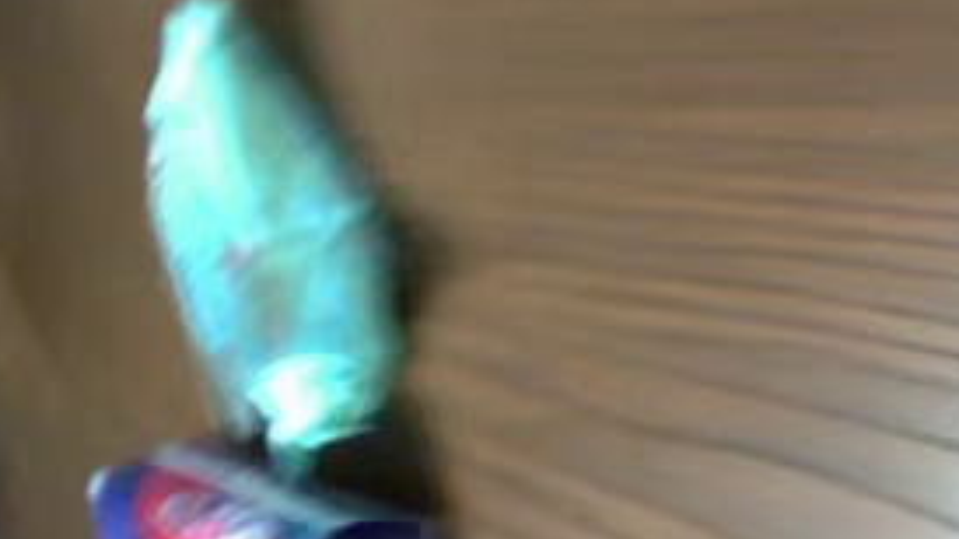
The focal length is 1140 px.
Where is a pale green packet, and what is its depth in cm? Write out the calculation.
Location: (267, 211)
Opposite edges: (185, 0), (343, 434)
Apparent size = √((343 − 185)² + (434 − 0)²) = 462 px
Physical size ≈ 12.4 cm
Depth = focal length × physical size ÷ apparent size = 1140 × 12.4 ÷ 462 = 30.6 cm
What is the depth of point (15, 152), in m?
0.467
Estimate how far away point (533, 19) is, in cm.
25.5
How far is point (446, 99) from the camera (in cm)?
28.2
